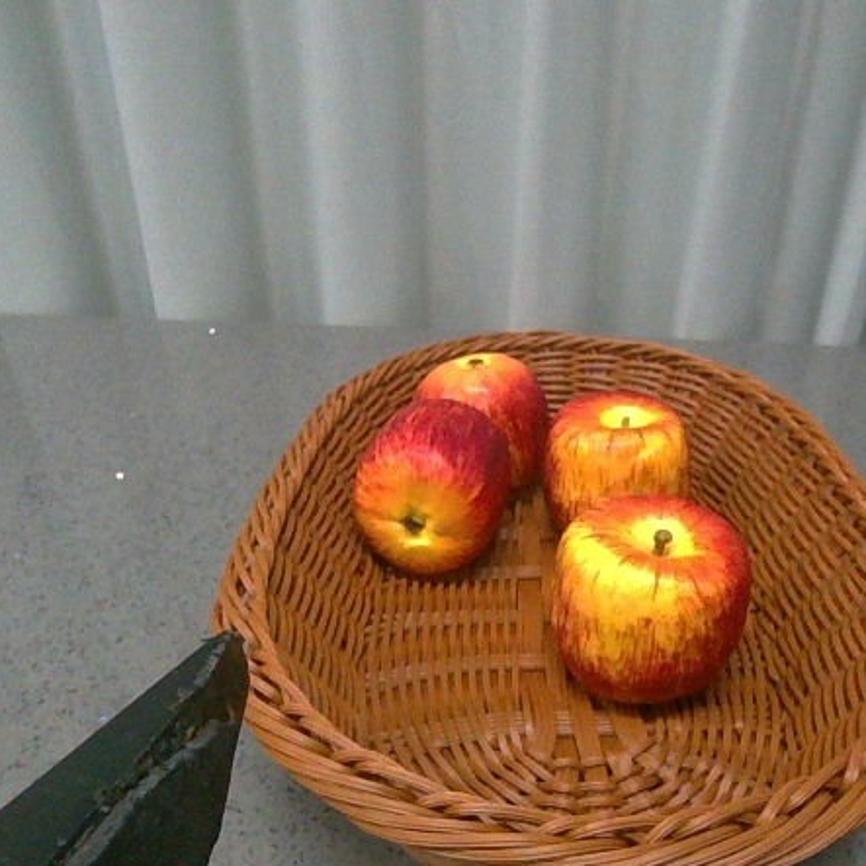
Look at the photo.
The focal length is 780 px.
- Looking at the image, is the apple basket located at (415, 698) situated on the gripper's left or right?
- Left.
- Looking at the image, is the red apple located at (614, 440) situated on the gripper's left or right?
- Right.
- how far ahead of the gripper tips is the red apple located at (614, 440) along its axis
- 21.9 centimetres.
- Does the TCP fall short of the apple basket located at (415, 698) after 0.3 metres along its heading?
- Nope.
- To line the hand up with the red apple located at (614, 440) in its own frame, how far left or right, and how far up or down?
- 4.4 centimetres to the right; 8.2 centimetres down.
